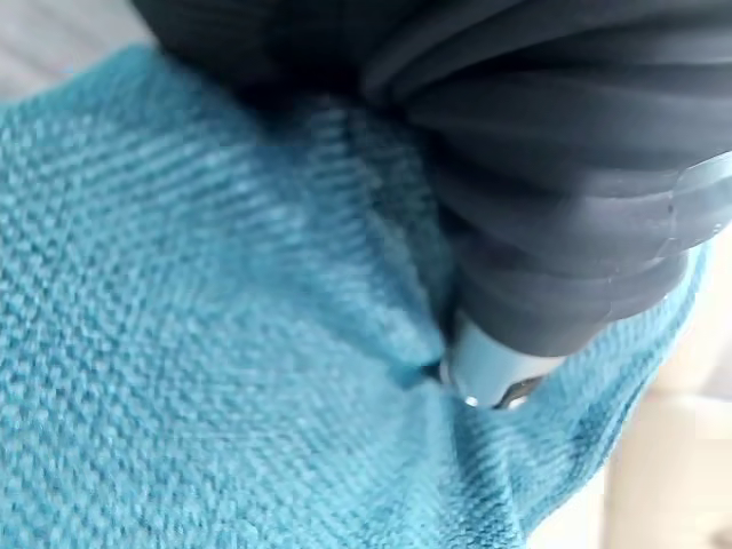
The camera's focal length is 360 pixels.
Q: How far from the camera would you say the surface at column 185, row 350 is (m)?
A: 0.085 meters
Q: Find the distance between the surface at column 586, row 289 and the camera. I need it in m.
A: 0.085 meters
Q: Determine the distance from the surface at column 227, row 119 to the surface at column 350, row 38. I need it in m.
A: 0.034 meters
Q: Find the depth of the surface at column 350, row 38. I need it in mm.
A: 71 millimeters
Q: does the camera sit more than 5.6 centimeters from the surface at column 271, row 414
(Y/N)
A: Y
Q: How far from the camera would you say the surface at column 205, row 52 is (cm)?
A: 8.9 centimeters
